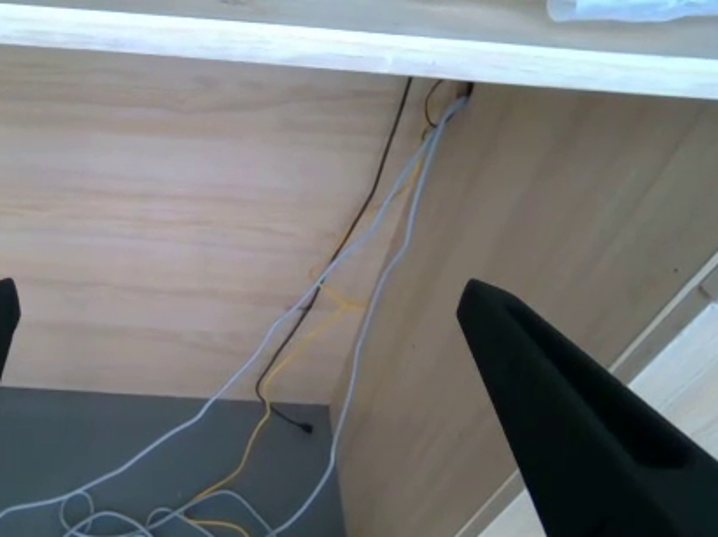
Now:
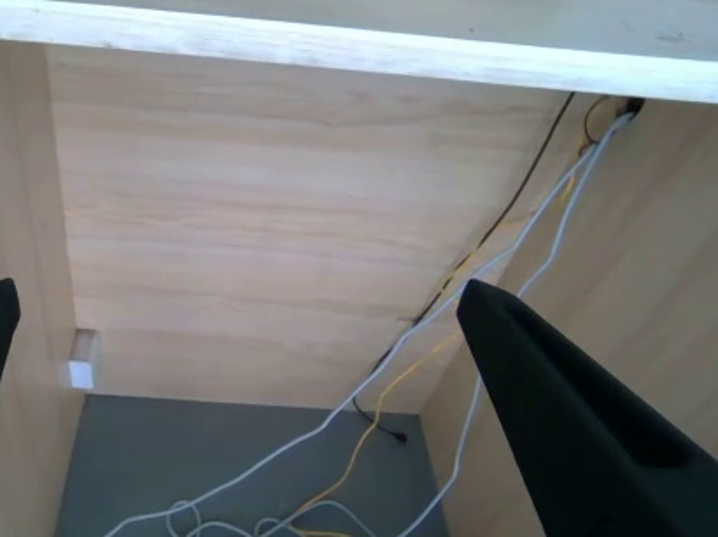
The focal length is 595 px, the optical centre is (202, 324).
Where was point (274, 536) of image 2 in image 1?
[164, 525]
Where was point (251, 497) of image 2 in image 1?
[146, 486]
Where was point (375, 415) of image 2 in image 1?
[282, 406]
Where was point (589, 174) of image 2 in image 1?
[431, 157]
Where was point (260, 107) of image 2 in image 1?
[107, 95]
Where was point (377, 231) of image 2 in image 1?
[248, 219]
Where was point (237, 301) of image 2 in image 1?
[124, 291]
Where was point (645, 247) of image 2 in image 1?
[471, 228]
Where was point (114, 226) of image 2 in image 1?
out of view
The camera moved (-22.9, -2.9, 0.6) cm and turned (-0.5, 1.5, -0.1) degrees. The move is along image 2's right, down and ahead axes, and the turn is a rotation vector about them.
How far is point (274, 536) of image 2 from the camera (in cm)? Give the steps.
In image 1: (164, 525)
Lens distortion: small
Corrected for the turn = (164, 525) rotated by (0.5, -1.5, 0.1) degrees = (148, 520)
Parallax in x = 148 − 274 = -126 px
Pixels from centre = 148 − 202 = -54 px
Depth = (focal length × move right − pixels from centre × move ahead) / parallax = (595 × (-22.9) − (-54) × 0.6) / (-126) = (-13625.5 − (-32.4)) / (-126) = -13593.1 / (-126) = 107.9 cm
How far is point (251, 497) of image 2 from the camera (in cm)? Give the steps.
In image 1: (146, 486)
Lens distortion: small
Corrected for the turn = (146, 486) rotated by (0.5, -1.5, 0.1) degrees = (130, 481)
Parallax in x = 130 − 251 = -121 px
Pixels from centre = 130 − 202 = -72 px
Depth = (focal length × move right − pixels from centre × move ahead) / parallax = (595 × (-22.9) − (-72) × 0.6) / (-121) = (-13625.5 − (-43.2)) / (-121) = -13582.3 / (-121) = 112.3 cm
